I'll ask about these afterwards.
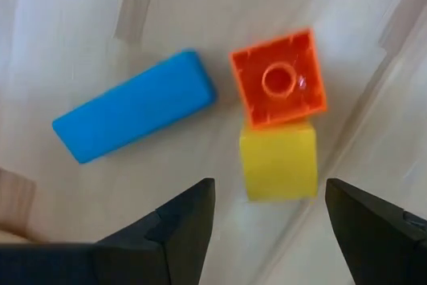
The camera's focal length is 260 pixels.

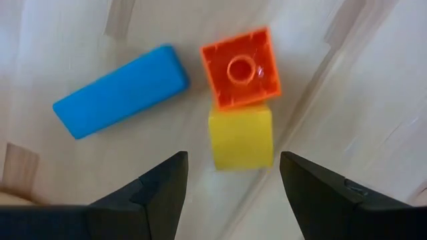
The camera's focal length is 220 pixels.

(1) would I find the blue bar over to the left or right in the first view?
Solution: Left
